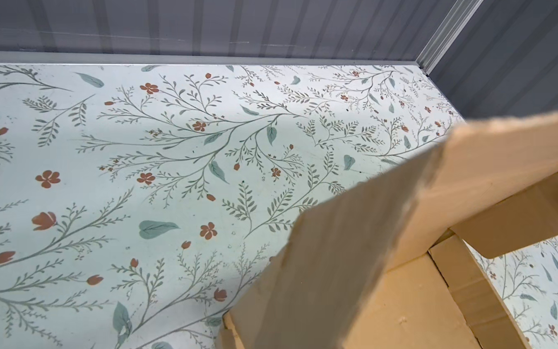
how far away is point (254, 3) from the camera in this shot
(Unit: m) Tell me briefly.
It's 0.440 m away.

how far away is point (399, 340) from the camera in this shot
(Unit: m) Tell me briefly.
It's 0.268 m away.

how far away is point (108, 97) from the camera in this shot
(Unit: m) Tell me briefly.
It's 0.353 m away.

